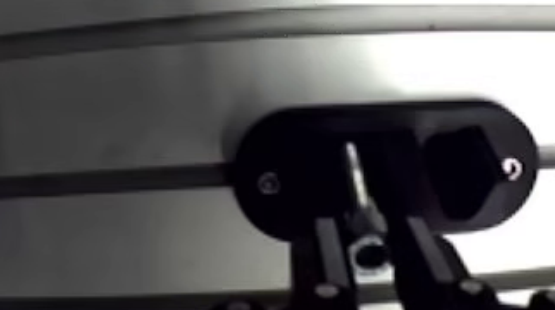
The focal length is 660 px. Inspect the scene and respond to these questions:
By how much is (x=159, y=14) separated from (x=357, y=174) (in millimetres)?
80

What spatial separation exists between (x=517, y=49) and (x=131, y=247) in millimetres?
152

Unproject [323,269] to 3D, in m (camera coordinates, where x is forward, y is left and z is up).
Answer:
(0.152, -0.011, -0.026)

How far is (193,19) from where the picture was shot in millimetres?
213

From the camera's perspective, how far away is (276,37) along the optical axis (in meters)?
0.210

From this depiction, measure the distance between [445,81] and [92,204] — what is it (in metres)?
0.129

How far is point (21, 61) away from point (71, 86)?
0.065 feet

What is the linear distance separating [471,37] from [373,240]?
0.083 meters

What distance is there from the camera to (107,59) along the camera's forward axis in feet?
0.688

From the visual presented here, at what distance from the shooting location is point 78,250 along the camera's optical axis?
0.232m

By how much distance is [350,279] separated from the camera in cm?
14.7

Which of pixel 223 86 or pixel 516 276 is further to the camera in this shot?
pixel 516 276

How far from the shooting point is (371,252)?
0.582 ft

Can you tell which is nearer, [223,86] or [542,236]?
[223,86]

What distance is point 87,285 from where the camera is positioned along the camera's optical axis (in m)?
0.236

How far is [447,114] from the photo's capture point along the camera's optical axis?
21.2cm

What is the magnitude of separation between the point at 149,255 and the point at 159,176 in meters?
0.029

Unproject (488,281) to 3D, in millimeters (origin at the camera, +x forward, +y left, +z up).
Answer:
(246, -83, -49)

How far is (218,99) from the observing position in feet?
0.706

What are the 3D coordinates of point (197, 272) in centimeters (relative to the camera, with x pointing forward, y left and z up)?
(23.6, 2.9, -4.3)

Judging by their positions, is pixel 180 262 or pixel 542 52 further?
pixel 180 262
